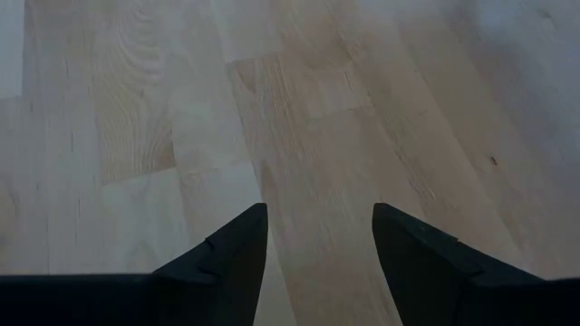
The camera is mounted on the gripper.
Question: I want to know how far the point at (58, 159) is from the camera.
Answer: Roughly 17.1 cm

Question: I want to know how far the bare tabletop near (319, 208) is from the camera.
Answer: Roughly 16.9 cm

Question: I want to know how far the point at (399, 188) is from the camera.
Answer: Roughly 17.6 cm

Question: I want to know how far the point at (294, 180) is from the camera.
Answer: Roughly 17.4 cm

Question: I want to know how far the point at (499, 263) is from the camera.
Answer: Roughly 6.3 cm

